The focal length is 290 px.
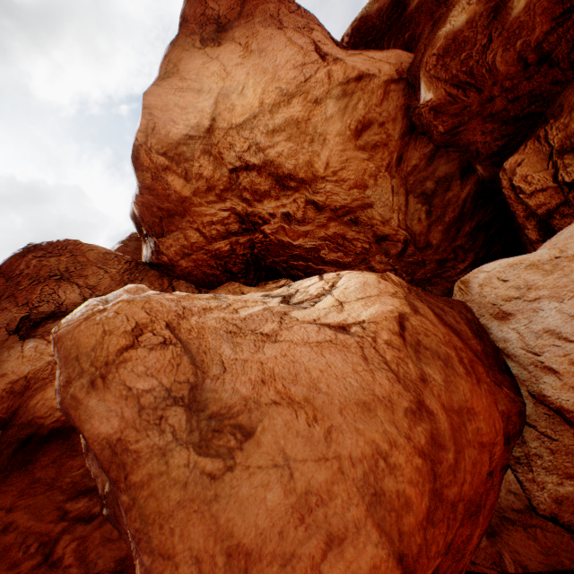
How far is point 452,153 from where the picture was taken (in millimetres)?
14992

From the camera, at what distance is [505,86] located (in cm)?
1208

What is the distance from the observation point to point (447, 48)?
12414 millimetres

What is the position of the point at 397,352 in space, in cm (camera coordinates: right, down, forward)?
(213, 125, 553)

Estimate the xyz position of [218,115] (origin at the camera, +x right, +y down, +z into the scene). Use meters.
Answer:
(-3.47, -8.70, 14.53)

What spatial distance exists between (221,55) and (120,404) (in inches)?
703

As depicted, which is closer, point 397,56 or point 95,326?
point 95,326

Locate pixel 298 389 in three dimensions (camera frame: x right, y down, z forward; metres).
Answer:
(0.18, 1.68, 4.69)

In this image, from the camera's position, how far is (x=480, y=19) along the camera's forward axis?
38.1 ft

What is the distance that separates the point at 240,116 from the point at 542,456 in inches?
659

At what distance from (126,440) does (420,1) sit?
3497cm

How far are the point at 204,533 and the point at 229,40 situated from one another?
20707 mm

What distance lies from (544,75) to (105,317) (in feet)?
57.3

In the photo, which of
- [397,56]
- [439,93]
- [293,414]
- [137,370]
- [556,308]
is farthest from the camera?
[397,56]

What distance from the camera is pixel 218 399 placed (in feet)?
15.0

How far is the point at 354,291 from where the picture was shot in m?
7.39

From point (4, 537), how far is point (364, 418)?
1384cm

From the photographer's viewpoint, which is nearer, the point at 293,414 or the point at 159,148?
the point at 293,414

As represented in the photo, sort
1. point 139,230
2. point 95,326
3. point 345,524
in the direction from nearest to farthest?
point 345,524 < point 95,326 < point 139,230

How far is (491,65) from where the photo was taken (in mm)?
11891

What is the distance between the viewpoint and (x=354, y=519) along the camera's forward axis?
3.53 metres

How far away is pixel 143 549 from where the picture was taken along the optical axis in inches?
132
